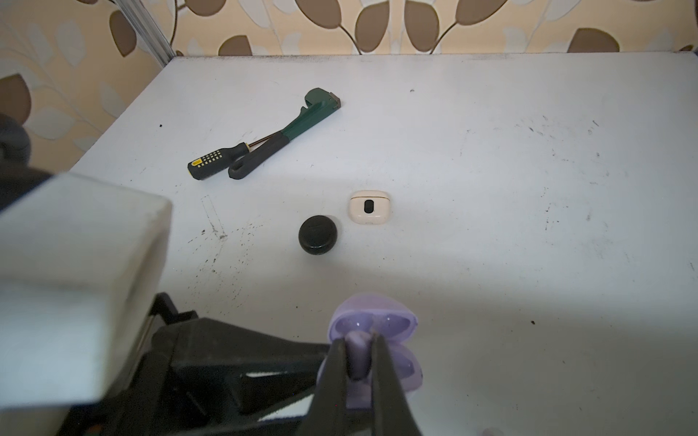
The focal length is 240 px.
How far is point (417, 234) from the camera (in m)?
0.313
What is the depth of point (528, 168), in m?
0.351
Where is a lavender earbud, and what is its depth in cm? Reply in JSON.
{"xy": [356, 358], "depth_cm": 8.8}
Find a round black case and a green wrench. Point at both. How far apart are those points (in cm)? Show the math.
Round black case: at (318, 234), depth ≈ 30.3 cm
Green wrench: at (298, 128), depth ≈ 41.8 cm
Offset in the image plane ≈ 16.8 cm
Depth offset = 41.8 - 30.3 = 11.5 cm
Total distance = √(offset in the image plane² + depth offset²) = √(16.8² + 11.5²) = 20.4 cm
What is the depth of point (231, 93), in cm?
51.1
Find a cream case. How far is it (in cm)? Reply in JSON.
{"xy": [369, 207], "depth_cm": 31.1}
